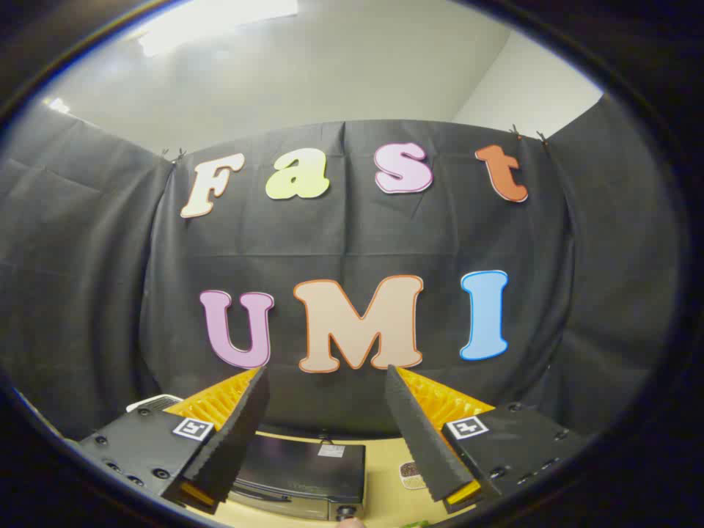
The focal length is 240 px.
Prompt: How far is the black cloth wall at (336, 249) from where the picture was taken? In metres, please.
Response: 0.682 m

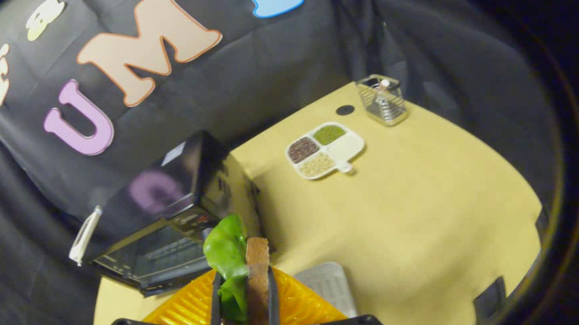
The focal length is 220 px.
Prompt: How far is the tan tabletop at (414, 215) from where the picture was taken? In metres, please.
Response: 0.287 m

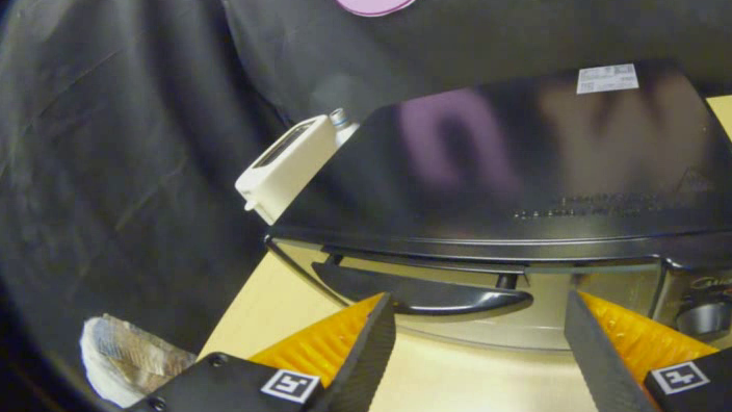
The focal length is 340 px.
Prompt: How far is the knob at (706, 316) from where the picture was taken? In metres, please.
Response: 0.084 m

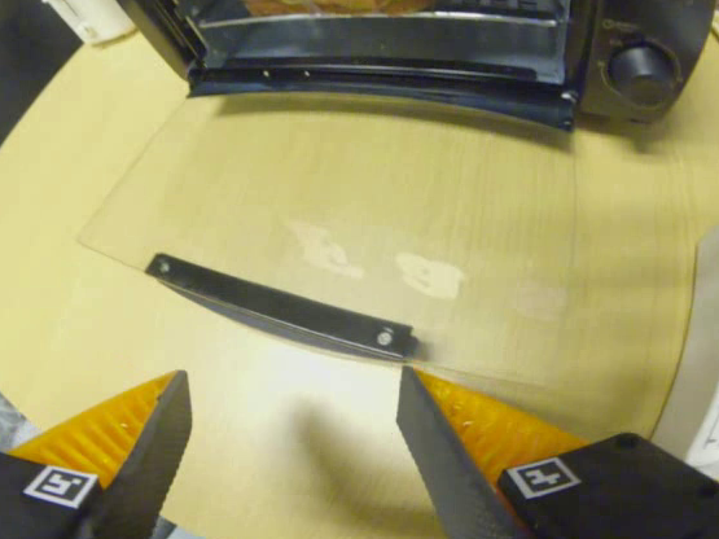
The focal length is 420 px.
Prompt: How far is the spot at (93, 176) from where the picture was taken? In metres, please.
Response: 0.308 m

